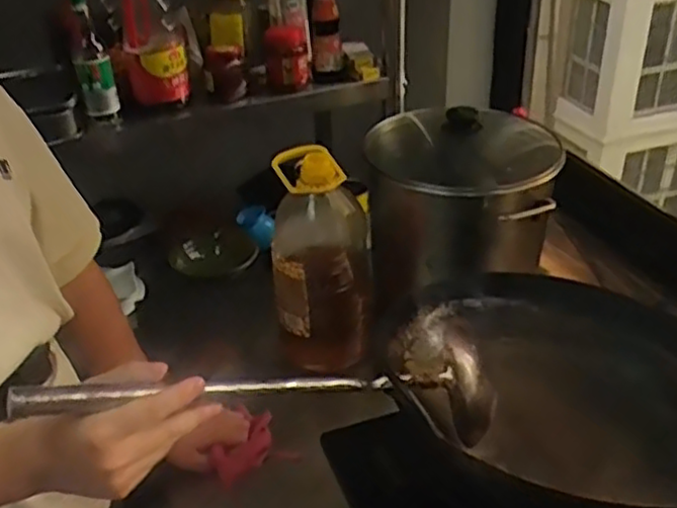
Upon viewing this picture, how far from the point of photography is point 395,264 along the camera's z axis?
1.229m

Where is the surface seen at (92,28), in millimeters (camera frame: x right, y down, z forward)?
(-455, -416, 1322)

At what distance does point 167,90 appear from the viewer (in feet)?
4.551

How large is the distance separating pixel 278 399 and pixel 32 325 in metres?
0.405

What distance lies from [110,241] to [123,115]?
1.457 ft

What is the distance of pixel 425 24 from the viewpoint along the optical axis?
173.8 centimetres

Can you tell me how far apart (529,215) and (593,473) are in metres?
0.419

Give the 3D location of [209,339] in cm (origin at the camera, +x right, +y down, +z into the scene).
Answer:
(-28.0, 18.6, 156.1)

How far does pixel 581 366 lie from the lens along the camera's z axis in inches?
34.75

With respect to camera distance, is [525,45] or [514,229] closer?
[514,229]

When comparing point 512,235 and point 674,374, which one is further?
point 512,235

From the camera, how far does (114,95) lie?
54.01 inches

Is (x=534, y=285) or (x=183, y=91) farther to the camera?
(x=183, y=91)

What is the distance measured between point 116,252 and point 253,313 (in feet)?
1.376

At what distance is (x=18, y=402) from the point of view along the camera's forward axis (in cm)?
50.6

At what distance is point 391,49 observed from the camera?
1554 mm

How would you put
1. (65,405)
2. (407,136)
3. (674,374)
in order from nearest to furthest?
(65,405) → (674,374) → (407,136)

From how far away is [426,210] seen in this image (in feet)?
3.690

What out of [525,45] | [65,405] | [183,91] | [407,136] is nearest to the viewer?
[65,405]

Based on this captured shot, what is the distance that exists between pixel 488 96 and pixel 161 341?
1.058m

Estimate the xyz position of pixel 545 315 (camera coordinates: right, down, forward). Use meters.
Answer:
(0.264, 0.078, 0.925)

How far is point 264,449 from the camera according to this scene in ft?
3.348

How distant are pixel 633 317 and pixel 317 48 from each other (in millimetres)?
913
